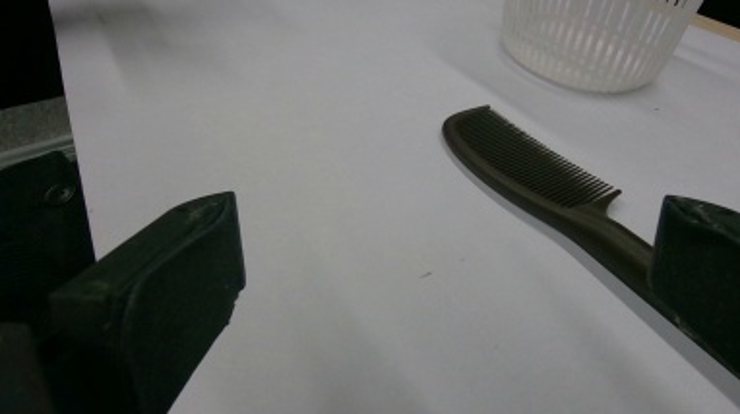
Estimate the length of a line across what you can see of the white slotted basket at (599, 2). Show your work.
True span ≈ 12.1 cm
Edge pixels: (504, 21), (688, 21)
Span in pixels = 688 − 504 = 184 px
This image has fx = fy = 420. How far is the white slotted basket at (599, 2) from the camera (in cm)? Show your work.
Depth = focal length × true span / span in pixels = 420 × 12.1 / 184 = 27.6 cm
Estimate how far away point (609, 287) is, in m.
0.18
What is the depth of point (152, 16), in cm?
37.4
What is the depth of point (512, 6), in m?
0.31
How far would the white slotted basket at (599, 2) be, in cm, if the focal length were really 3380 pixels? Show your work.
Depth = focal length × true span / span in pixels = 3380 × 12.1 / 184 = 222.3 cm
